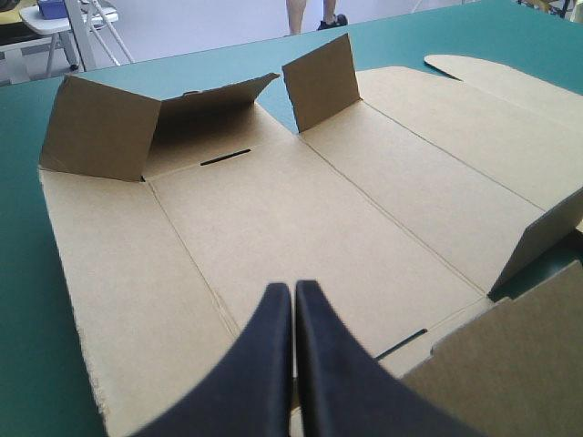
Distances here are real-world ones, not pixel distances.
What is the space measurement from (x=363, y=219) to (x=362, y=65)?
36.3cm

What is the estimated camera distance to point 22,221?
16.79 inches

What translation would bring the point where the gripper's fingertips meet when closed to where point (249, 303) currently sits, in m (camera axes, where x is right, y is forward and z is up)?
(-0.031, 0.226, -0.051)

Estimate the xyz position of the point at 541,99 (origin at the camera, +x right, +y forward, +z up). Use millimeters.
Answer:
(330, 592, 126)

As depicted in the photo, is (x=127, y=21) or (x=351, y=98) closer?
(x=351, y=98)

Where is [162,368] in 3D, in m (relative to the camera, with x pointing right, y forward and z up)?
(-0.082, 0.298, -0.113)

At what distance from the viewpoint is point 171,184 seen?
0.47 metres

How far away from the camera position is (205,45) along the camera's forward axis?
2789 millimetres

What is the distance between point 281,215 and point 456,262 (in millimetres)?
159

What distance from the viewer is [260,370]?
7.6 centimetres

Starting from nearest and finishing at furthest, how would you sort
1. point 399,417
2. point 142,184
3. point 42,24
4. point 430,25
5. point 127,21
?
point 399,417 → point 142,184 → point 430,25 → point 42,24 → point 127,21

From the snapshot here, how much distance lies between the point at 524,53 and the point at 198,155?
1.803 feet

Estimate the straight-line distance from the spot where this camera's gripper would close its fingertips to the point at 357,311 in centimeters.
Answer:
22.9

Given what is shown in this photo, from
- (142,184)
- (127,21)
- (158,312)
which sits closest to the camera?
(158,312)

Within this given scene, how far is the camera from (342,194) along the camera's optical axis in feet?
1.47

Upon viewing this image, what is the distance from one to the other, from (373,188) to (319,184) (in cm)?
5.4

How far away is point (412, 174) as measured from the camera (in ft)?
1.54

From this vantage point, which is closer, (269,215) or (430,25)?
(269,215)

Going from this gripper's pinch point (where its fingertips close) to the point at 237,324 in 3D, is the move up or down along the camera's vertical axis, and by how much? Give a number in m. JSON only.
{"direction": "down", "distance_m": 0.063}

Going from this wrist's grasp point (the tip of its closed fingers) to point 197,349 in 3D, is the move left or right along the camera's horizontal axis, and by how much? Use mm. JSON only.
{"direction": "left", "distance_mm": 65}

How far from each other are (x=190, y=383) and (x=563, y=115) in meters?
0.53

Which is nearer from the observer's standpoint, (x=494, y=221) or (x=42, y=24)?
(x=494, y=221)

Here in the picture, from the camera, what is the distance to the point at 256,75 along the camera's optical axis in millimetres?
679

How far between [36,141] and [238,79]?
27.9cm

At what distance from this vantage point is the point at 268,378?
2.90 inches

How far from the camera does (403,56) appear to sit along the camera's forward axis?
2.364 feet

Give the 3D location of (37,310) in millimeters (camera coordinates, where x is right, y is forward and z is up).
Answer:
(-190, 346, -87)
